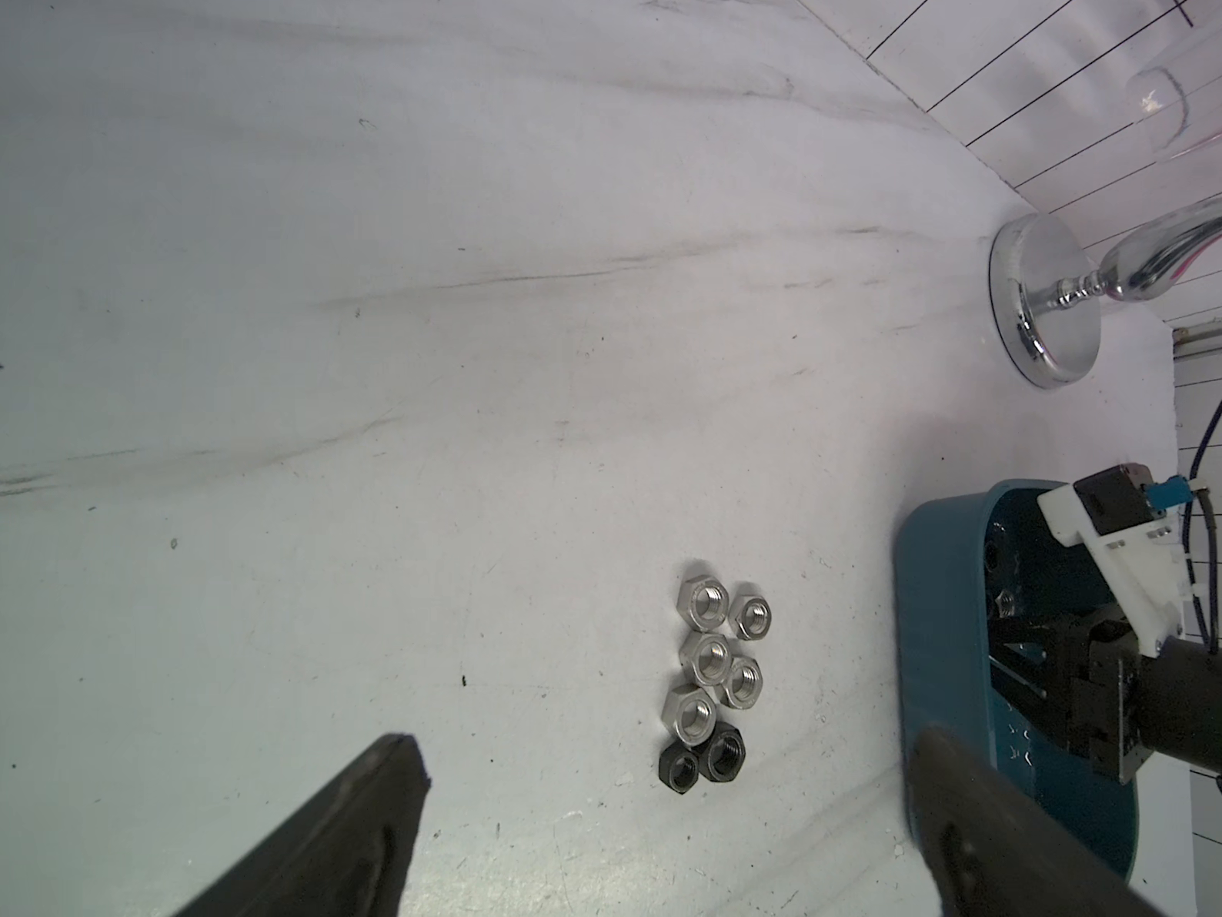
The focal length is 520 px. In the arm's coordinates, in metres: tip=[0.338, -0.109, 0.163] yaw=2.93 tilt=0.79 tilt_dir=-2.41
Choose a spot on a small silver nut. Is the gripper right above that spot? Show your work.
Small silver nut: pixel (689, 713)
Where the gripper would land: (467, 628)
Error right in the picture: about 0.111 m
Error up in the picture: about -0.048 m
Picture right, in the arm's axes = (cos(yaw), sin(yaw)) = (cos(2.93), sin(2.93)) = (-0.978, 0.210)
Picture up, in the arm's axes = (-sin(yaw), cos(yaw)) = (-0.210, -0.978)
Move = error right * picture right + error up * picture up = 0.111 * (-0.978, 0.210) + (-0.048) * (-0.210, -0.978) = (-0.098, 0.070) m
New position = tip + move = (0.338, -0.109) + (-0.098, 0.070) = (0.240, -0.039) m
Length of the move = sqrt((-0.098)^2 + 0.070^2) = 0.120 m
Lined up (within 0.02 m)? 0.120 >= 0.02, so no
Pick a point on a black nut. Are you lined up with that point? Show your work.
Black nut: pixel (679, 768)
Where the gripper would land: (467, 628)
Error right in the picture: about 0.104 m
Error up in the picture: about -0.072 m
Picture right, in the arm's axes = (cos(yaw), sin(yaw)) = (cos(2.93), sin(2.93)) = (-0.978, 0.210)
Picture up, in the arm's axes = (-sin(yaw), cos(yaw)) = (-0.210, -0.978)
Move = error right * picture right + error up * picture up = 0.104 * (-0.978, 0.210) + (-0.072) * (-0.210, -0.978) = (-0.087, 0.092) m
New position = tip + move = (0.338, -0.109) + (-0.087, 0.092) = (0.251, -0.017) m
Length of the move = sqrt((-0.087)^2 + 0.092^2) = 0.127 m
Lined up (within 0.02 m)? 0.127 >= 0.02, so no
